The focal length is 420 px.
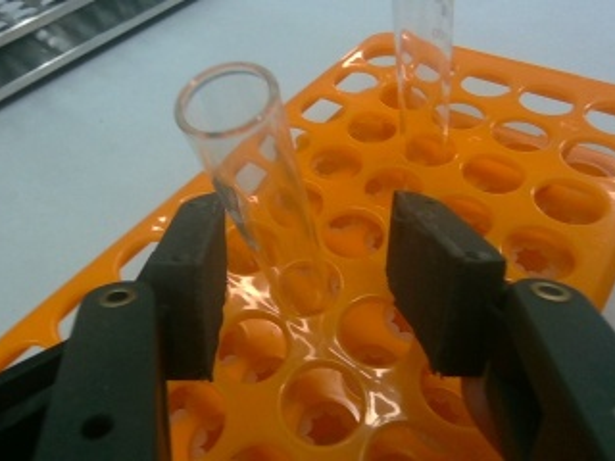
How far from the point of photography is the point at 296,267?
0.09 metres

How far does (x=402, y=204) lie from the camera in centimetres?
9.2

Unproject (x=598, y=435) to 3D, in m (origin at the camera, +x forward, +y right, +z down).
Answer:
(0.046, 0.031, 0.022)

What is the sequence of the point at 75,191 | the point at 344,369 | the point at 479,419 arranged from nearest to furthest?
the point at 479,419 < the point at 344,369 < the point at 75,191

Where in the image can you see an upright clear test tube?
[260, 181]

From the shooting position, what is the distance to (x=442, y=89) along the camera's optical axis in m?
0.13

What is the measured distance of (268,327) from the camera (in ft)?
0.36

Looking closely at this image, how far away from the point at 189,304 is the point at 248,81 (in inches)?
1.52

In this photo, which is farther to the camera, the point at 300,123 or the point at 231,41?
the point at 231,41

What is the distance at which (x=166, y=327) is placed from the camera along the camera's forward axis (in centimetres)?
7.1

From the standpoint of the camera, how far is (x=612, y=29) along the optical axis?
269mm

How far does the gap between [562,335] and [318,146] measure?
0.10 meters

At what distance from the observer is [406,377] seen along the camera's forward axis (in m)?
0.10

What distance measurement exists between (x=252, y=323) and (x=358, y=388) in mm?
32

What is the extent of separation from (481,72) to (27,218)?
0.752ft

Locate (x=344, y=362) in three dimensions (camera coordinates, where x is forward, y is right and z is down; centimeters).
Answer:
(10.2, 0.9, 3.2)

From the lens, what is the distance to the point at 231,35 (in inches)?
12.40

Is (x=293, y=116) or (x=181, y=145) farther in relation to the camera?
(x=181, y=145)
